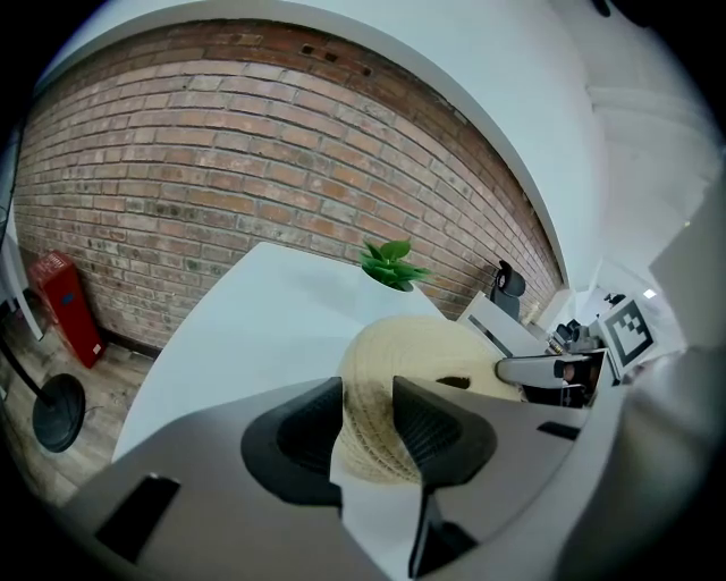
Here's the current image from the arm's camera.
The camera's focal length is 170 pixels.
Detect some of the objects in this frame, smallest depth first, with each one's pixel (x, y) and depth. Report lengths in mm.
green potted plant: [386, 285], 292 mm
black office chair: [509, 285], 715 mm

